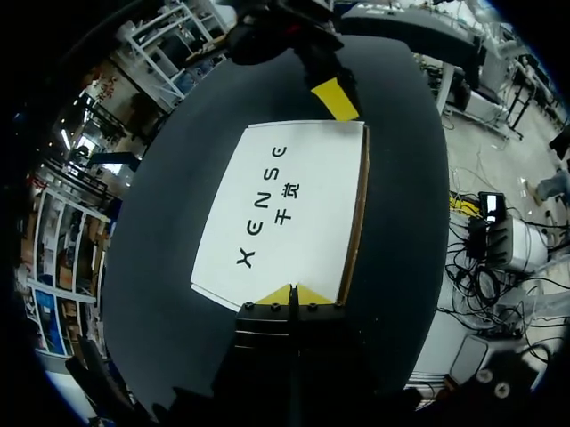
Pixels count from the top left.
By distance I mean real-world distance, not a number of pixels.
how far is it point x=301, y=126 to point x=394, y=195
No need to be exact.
~12 centimetres
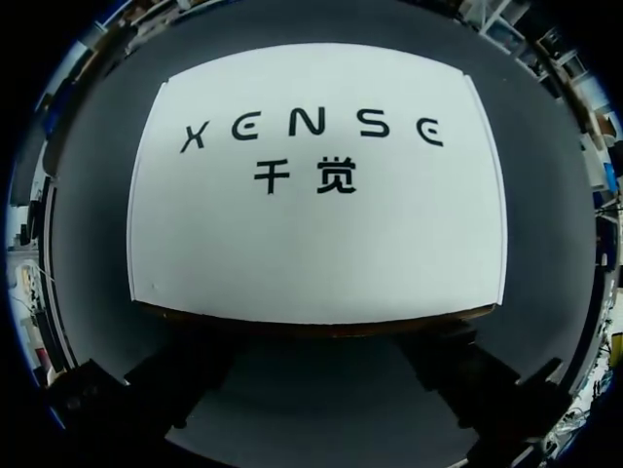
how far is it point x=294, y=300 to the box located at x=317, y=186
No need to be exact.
~4 centimetres
